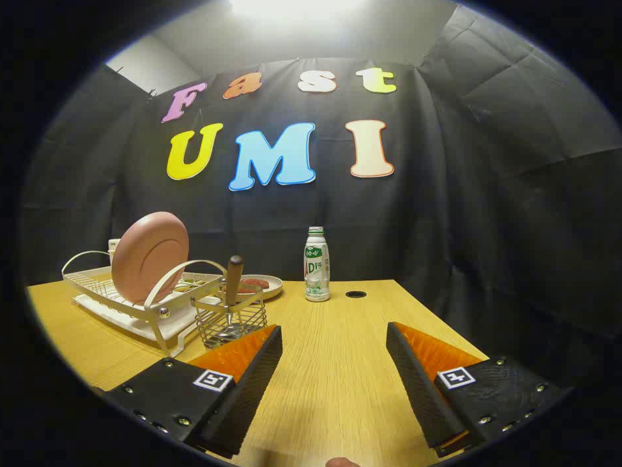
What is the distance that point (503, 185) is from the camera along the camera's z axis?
0.412 metres

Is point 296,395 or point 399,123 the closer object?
point 296,395

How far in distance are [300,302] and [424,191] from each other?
2.035 ft

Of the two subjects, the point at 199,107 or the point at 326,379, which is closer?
the point at 326,379

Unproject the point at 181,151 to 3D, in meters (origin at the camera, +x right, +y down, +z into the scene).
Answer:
(-0.639, -0.456, 0.838)

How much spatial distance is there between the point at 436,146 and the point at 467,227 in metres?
0.401

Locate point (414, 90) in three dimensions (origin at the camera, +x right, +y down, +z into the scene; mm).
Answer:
(470, -813, 733)

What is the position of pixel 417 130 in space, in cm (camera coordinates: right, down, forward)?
(42.3, -50.0, 71.9)

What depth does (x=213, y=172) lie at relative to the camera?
81.7 centimetres

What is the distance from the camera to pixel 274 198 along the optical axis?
77.3 centimetres

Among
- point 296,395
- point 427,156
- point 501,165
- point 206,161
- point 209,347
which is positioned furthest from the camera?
point 206,161

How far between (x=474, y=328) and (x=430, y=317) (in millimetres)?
397

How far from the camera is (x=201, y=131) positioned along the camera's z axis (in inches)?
32.96

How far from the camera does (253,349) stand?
10.8cm

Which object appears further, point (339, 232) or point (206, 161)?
point (206, 161)

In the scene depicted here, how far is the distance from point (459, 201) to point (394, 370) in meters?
0.698

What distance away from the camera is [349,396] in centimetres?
15.0

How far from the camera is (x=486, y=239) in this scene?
0.500 m

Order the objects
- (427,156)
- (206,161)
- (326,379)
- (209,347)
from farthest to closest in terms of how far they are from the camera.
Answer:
(206,161)
(427,156)
(209,347)
(326,379)

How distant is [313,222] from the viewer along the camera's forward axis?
29.50 inches

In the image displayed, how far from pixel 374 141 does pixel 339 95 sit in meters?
0.333

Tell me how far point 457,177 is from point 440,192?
0.336 ft

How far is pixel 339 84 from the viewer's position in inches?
30.70
